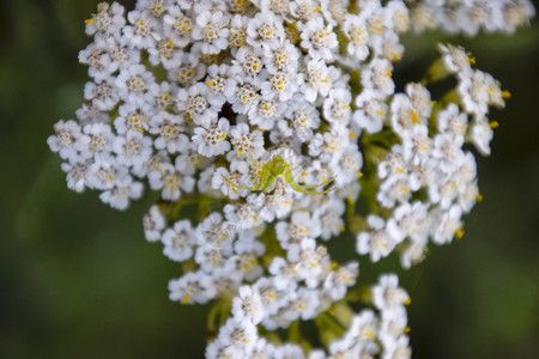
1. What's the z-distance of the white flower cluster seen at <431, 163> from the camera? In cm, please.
Around 10.0 cm
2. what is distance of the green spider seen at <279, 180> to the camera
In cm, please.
Around 9.4 cm
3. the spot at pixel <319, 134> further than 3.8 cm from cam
Yes
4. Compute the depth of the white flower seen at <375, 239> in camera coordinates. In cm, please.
Around 10.2 cm
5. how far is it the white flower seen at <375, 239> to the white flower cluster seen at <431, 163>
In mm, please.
Around 12 mm
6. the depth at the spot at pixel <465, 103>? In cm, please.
Around 10.3 cm
